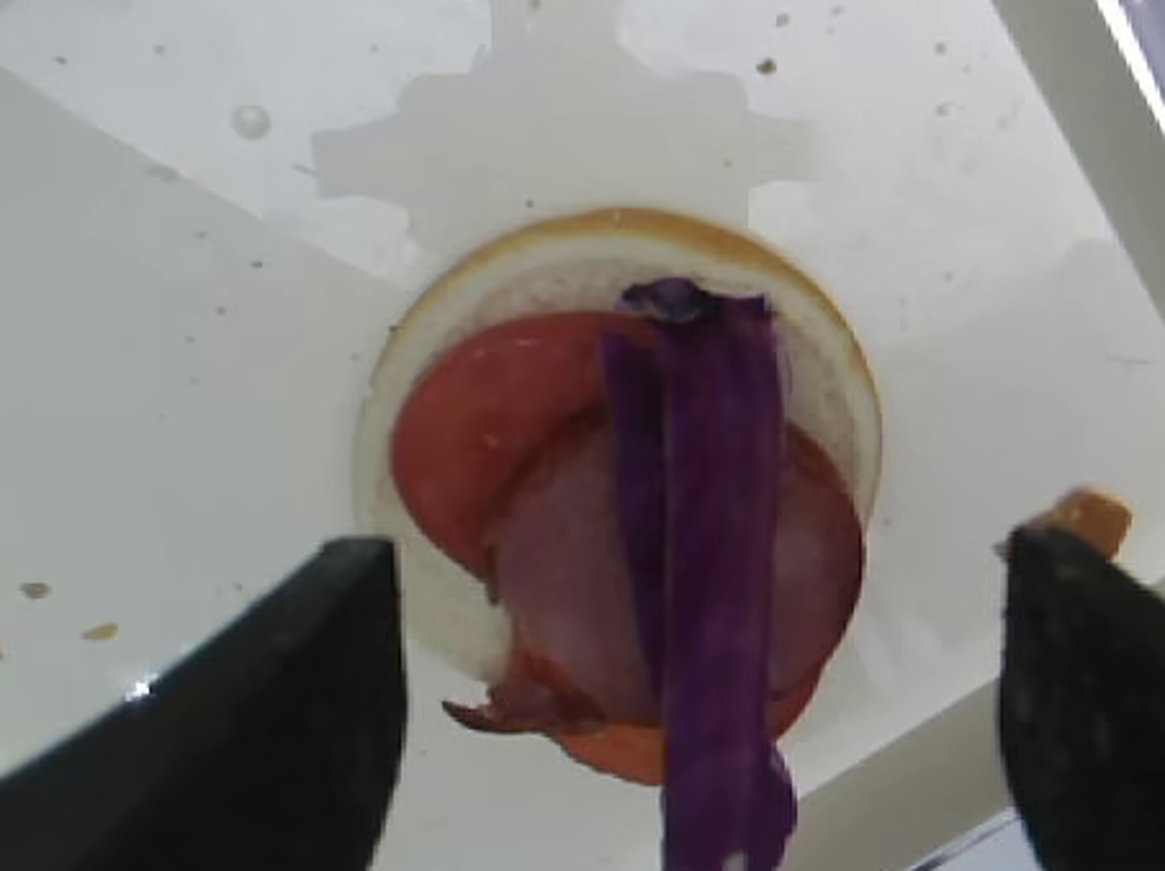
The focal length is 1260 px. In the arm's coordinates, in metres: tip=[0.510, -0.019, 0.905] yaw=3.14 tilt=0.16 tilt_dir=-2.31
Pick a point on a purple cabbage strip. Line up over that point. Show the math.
Purple cabbage strip: pixel (726, 797)
Where the gripper would land: (650, 404)
Offset right in the image ≈ 0.009 m
Offset up in the image ≈ -0.053 m
Image right, in the arm's axes = (cos(yaw), sin(yaw)) = (cos(3.14), sin(3.14)) = (-1.000, 0.002)
Image up, in the arm's axes = (-sin(yaw), cos(yaw)) = (-0.002, -1.000)
Move = offset right × image right + offset up × image up = 0.009 × (-1.000, 0.002) + (-0.053) × (-0.002, -1.000) = (-0.009, 0.053) m
Goal = tip + move = (0.510, -0.019) + (-0.009, 0.053) = (0.501, 0.034) m
Length of the move = √((-0.009)² + 0.053²) = 0.054 m
Lined up already (within 0.02 m)? 0.054 ≥ 0.02, so no
